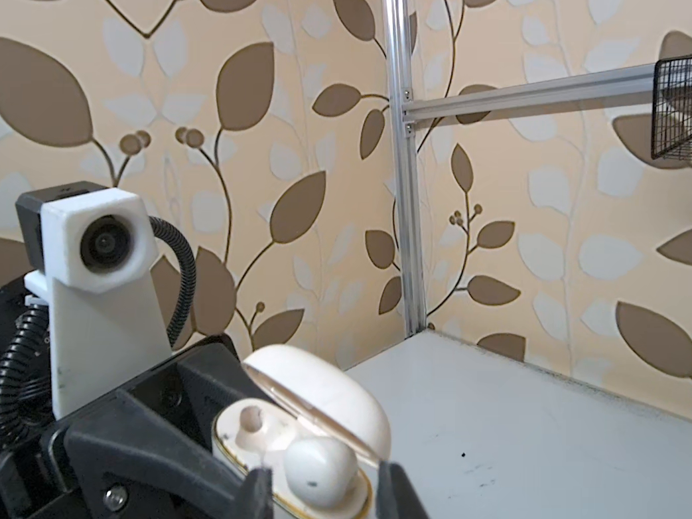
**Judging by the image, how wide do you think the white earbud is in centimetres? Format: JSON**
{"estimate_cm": 1.8}

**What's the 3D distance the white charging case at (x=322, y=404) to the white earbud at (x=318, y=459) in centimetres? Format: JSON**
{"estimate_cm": 1.6}

